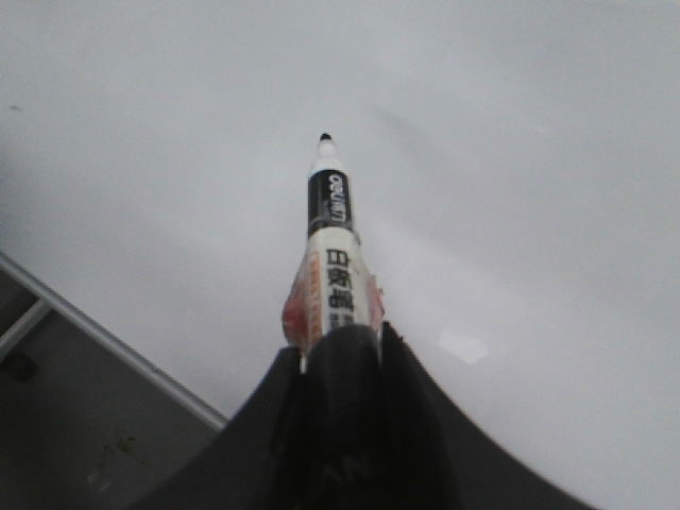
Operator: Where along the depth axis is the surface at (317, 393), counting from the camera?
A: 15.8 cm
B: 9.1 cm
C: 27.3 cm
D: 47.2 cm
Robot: B
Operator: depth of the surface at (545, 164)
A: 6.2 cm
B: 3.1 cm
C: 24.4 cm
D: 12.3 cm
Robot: C
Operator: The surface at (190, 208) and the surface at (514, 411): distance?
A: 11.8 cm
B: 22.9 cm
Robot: B
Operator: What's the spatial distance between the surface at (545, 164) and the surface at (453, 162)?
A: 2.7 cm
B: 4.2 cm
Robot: B
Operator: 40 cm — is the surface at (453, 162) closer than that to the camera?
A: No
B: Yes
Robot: B
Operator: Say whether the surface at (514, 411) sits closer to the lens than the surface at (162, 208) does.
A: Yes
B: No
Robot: A
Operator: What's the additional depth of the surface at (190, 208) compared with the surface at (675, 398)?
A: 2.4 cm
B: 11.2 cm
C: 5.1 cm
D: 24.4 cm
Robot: B
